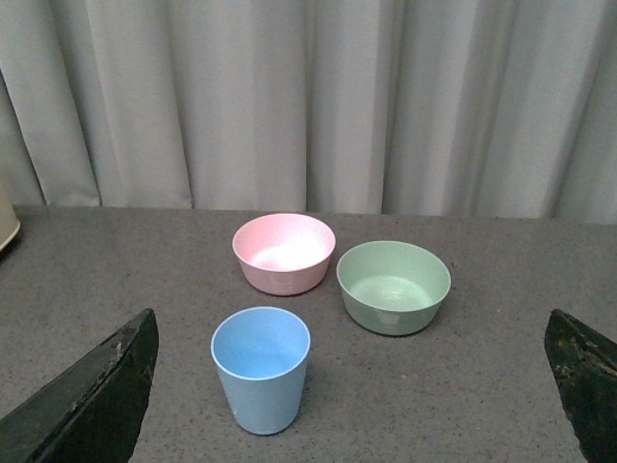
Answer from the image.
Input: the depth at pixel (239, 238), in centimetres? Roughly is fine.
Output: Approximately 57cm.
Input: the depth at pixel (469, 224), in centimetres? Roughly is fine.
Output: Approximately 68cm.
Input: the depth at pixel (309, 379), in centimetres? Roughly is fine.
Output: Approximately 44cm.
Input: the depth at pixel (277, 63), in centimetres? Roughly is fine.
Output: Approximately 58cm.
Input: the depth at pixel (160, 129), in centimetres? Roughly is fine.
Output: Approximately 64cm.
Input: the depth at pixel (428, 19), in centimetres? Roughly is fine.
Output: Approximately 58cm.
